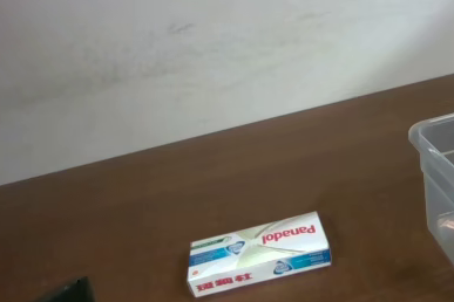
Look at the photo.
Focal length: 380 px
Question: How long does the box @ <273, 251> measure from end to end? Reply in plain English.
Answer: close to 4.8 inches

Question: How far should the jaws open to grab the box @ <273, 251>? Reply in plain English.
Answer: Best guess: 1.9 inches.

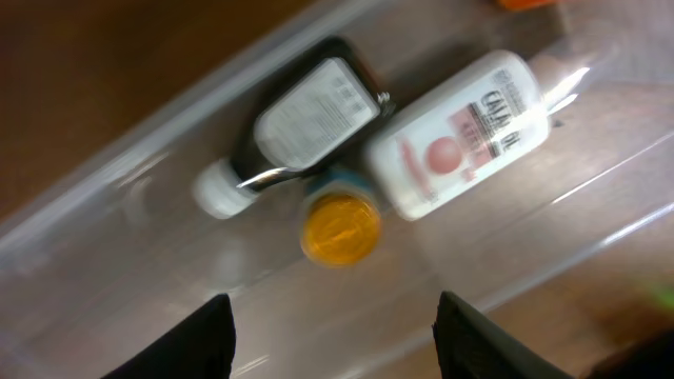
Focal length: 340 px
Question: How far should the jaws open to grab the white cap @ <223, 199>? Reply in plain English.
Answer: Best guess: 1.2 inches.

